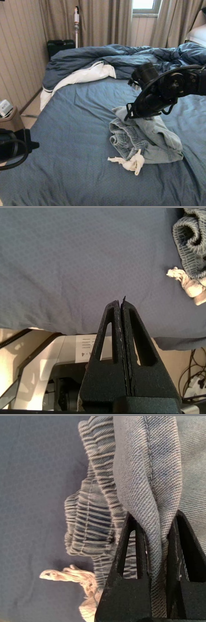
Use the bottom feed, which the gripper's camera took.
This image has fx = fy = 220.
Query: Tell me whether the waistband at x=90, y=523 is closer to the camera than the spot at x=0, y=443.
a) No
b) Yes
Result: b
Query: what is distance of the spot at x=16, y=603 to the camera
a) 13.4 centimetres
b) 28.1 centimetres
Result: b
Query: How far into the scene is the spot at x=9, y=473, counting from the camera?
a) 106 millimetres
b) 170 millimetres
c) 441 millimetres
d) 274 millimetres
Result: d
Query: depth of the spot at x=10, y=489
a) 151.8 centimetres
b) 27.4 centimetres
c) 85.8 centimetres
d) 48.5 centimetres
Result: b
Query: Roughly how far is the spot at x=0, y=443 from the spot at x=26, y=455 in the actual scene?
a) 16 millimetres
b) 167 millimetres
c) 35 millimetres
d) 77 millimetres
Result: c
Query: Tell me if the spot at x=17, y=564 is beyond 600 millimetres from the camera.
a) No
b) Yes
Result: a
